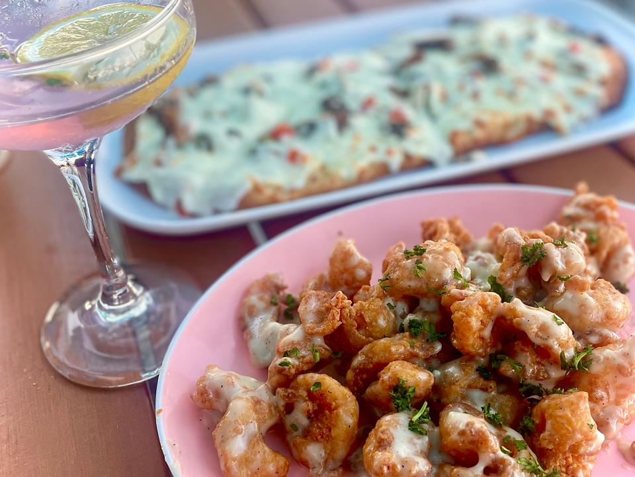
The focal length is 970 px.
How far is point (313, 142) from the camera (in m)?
0.535
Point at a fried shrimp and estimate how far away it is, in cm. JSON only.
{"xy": [263, 318], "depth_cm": 39.4}
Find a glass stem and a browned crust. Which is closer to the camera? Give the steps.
Glass stem: at (94, 219), depth ≈ 41.7 cm
Browned crust: at (458, 138), depth ≈ 53.5 cm
Depths: 41.7 < 53.5
Answer: glass stem
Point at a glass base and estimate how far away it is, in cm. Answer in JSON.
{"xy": [116, 328], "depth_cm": 43.4}
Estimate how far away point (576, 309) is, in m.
0.361
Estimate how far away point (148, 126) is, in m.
0.562
